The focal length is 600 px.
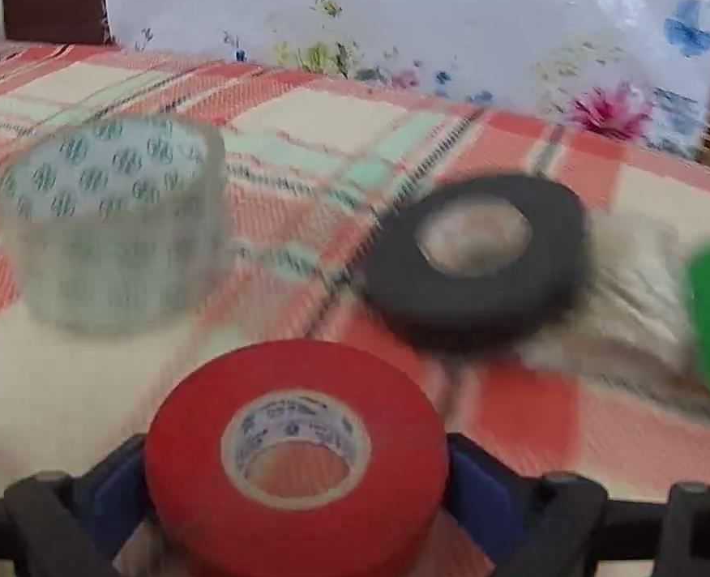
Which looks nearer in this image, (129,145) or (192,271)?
(192,271)

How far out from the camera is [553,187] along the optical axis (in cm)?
19.0

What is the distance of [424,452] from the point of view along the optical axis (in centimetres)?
11.4

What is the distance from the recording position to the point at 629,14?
30.4 centimetres

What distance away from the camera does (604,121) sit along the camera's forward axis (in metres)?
0.346

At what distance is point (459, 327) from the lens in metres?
0.164

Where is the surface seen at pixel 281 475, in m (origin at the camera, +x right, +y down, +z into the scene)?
(-0.015, 0.039, 0.120)

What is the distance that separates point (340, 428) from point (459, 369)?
0.221ft

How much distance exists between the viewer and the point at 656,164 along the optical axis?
300 millimetres

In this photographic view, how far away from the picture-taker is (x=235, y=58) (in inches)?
16.80

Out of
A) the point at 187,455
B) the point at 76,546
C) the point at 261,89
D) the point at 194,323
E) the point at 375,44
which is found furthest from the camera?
the point at 375,44

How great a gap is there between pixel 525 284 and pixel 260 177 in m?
0.139

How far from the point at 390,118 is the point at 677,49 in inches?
7.19

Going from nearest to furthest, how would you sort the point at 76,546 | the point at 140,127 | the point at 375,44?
the point at 76,546 < the point at 140,127 < the point at 375,44

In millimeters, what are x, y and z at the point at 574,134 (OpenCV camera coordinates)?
(127, -89, 323)

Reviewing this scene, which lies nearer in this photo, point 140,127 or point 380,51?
point 140,127

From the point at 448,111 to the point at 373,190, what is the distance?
0.107 metres

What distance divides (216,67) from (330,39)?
80 millimetres

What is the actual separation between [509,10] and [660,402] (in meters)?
0.259

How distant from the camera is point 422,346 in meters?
0.177

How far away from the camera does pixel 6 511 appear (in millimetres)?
75

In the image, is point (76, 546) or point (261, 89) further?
point (261, 89)

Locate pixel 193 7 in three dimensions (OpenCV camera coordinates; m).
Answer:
(-0.119, -0.215, 0.412)
